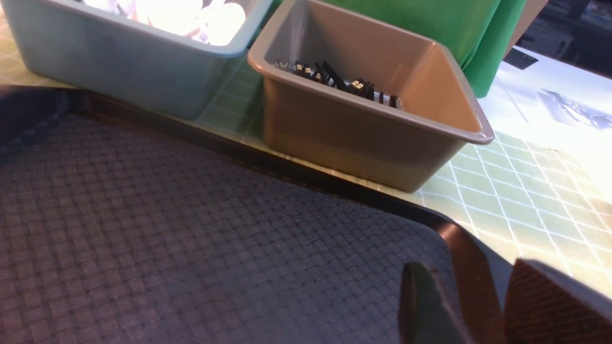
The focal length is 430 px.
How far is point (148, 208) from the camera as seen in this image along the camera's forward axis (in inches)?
11.75

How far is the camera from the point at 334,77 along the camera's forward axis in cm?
55.2

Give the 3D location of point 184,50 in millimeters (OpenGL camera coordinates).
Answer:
(-102, 102, -342)

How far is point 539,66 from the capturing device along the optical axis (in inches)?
37.88

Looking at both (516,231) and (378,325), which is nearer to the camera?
(378,325)

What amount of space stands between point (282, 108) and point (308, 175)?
2.37 inches

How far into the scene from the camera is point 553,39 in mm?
2282

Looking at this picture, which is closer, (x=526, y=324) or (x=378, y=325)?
(x=526, y=324)

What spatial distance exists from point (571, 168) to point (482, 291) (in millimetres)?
347

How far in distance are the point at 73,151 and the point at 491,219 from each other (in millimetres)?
365

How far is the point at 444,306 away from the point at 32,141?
1.123ft

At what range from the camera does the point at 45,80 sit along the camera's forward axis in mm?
390

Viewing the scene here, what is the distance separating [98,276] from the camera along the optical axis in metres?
0.246

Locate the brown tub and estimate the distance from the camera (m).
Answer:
(382,124), 0.350 m

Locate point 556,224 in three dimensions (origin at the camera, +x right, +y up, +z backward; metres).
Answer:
(0.242, -0.044, -0.435)

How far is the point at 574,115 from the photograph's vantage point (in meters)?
0.733

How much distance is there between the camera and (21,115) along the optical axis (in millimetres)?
326

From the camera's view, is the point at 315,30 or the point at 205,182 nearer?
the point at 205,182
